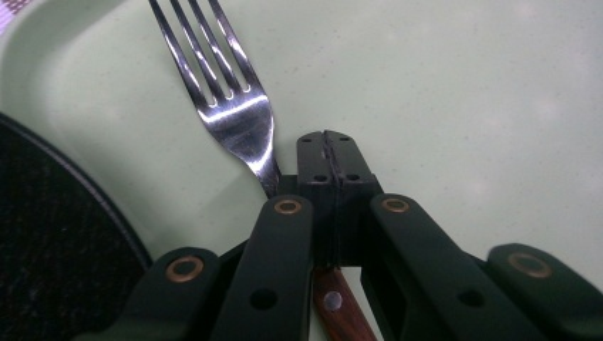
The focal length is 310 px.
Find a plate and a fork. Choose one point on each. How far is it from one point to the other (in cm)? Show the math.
Plate: pixel (457, 84), depth ~ 12.3 cm
Fork: pixel (233, 108), depth ~ 11.2 cm
Offset across the image ~ 8.8 cm
Depth offset = 12.3 - 11.2 = 1.1 cm
Total distance = sqrt(offset across the image**2 + depth offset**2) = sqrt(8.8**2 + 1.1**2) = 8.9 cm
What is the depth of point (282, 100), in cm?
11.5
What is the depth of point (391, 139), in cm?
11.7
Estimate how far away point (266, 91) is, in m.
0.115
